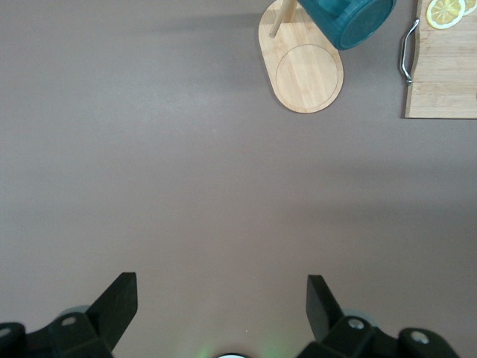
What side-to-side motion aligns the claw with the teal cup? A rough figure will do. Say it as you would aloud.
Right: twelve centimetres
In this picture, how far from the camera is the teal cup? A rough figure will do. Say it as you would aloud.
Thirty centimetres
